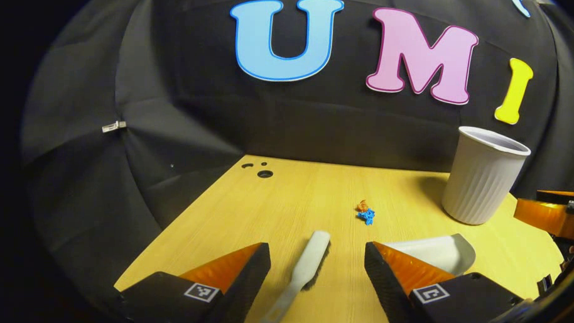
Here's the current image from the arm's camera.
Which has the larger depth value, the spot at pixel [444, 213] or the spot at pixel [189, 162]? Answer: spot at pixel [189, 162]
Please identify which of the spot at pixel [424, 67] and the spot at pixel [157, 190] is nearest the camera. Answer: spot at pixel [424, 67]
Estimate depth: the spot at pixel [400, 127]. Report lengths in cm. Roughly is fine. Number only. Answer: 54
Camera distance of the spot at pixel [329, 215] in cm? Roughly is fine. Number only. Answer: 46
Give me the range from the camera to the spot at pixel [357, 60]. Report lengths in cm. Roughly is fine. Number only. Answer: 45
